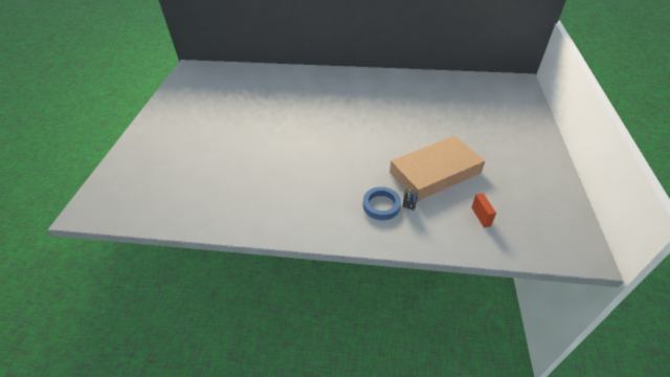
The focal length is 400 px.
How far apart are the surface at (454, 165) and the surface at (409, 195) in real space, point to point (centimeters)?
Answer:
19.0 centimetres
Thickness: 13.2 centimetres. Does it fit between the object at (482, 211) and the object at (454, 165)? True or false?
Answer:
false
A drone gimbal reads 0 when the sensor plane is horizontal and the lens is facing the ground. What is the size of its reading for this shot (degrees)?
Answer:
44 degrees
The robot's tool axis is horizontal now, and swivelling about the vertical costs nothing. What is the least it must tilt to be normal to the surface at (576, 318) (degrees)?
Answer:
0 degrees
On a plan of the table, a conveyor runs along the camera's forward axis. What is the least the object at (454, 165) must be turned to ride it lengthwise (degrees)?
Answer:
64 degrees
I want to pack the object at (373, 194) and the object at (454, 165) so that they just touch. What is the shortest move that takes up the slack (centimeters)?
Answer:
4.2 centimetres
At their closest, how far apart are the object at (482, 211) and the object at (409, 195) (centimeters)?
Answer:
15.5 centimetres
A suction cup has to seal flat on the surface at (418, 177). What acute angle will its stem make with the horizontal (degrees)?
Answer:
90 degrees
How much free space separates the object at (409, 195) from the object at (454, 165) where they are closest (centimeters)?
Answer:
2.2 centimetres
